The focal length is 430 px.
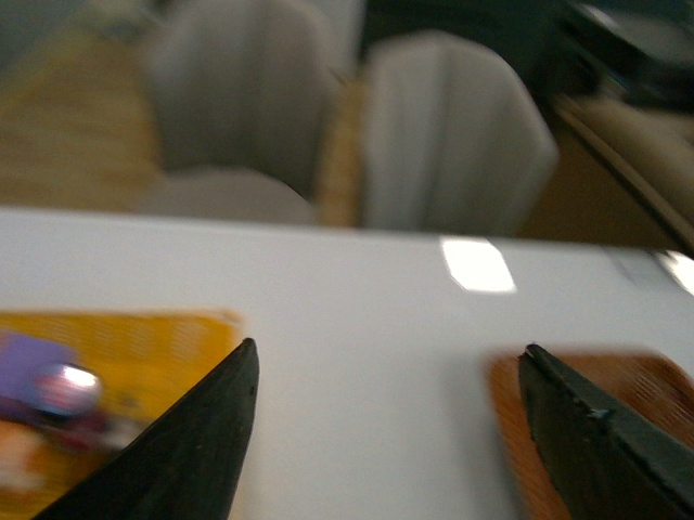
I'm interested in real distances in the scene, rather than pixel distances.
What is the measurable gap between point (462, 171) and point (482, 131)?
3.60 inches

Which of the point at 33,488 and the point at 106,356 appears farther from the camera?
the point at 106,356

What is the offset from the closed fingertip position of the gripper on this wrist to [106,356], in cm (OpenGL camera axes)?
(-25.0, -7.0, -33.1)

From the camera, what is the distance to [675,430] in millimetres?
485

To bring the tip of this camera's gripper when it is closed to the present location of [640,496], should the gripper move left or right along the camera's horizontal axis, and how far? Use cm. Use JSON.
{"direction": "right", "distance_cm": 3.5}

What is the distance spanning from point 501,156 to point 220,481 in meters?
0.95

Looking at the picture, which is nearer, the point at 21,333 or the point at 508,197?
the point at 21,333

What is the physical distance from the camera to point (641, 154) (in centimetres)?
100.6

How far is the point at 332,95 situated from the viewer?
0.93 metres

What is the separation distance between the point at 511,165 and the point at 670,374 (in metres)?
0.54

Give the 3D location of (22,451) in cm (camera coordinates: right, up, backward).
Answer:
(-26.1, -14.9, -34.6)

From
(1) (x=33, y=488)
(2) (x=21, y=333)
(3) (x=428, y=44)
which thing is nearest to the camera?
(1) (x=33, y=488)

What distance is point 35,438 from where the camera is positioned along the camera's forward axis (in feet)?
1.17

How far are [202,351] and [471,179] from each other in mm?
721

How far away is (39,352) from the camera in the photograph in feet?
1.28

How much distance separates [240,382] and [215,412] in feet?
0.03

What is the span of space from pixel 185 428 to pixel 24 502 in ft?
1.29

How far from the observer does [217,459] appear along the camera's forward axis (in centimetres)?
7.8

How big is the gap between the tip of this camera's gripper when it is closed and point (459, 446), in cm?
42.5

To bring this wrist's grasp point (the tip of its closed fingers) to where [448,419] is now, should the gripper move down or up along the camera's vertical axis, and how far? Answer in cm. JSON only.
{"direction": "down", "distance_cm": 15.5}

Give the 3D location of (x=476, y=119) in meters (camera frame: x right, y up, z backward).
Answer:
(0.275, 0.310, -0.912)

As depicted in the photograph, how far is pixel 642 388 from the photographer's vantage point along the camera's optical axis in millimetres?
484

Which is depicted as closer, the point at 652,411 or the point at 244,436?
the point at 244,436

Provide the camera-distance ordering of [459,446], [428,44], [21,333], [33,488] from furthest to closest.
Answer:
[428,44] → [459,446] → [21,333] → [33,488]

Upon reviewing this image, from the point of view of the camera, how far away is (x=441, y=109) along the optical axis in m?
0.91

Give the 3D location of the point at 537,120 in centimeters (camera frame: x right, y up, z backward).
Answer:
(39.0, 29.7, -87.9)

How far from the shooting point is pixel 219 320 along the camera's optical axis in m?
0.43
